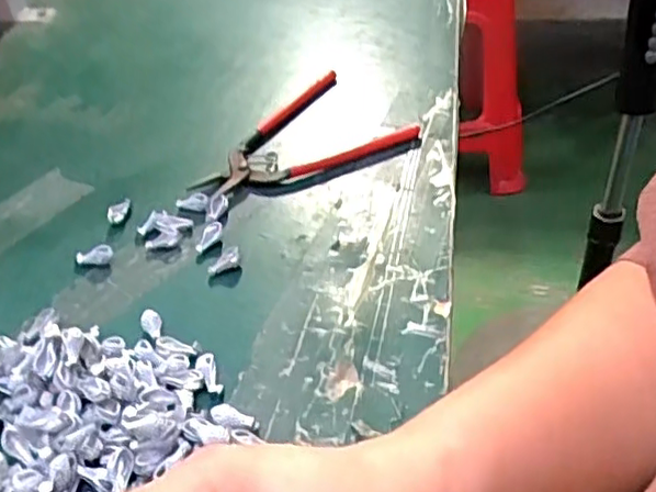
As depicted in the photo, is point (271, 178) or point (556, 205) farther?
point (556, 205)

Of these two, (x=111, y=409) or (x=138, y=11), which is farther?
(x=138, y=11)

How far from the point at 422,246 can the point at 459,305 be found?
0.95 metres

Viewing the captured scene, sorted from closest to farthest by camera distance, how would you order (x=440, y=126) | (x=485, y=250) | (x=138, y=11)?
(x=440, y=126) < (x=138, y=11) < (x=485, y=250)

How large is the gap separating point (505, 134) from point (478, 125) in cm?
8.0

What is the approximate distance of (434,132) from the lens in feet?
1.58

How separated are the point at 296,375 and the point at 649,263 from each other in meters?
0.16

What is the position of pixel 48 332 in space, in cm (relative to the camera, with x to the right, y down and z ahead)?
(-13.4, 4.1, 33.7)

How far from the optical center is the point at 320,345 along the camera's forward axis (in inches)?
13.58

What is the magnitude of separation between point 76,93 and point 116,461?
0.36m

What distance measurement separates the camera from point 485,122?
1548 millimetres

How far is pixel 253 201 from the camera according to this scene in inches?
17.20

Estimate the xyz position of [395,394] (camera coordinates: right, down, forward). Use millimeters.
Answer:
(31, 68, 321)

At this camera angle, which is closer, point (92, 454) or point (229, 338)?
point (92, 454)

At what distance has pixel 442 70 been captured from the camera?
21.66 inches

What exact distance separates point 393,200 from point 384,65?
17.4 centimetres

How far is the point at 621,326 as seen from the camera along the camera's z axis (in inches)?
11.44

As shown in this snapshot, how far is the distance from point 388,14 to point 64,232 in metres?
0.35

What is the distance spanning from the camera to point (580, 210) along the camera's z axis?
1.51 m

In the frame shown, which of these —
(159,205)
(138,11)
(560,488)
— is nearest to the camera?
(560,488)

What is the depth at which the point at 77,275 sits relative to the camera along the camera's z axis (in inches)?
15.80

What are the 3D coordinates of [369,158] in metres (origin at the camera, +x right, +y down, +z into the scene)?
(0.027, -0.057, 0.459)

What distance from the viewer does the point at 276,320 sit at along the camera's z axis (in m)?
0.36
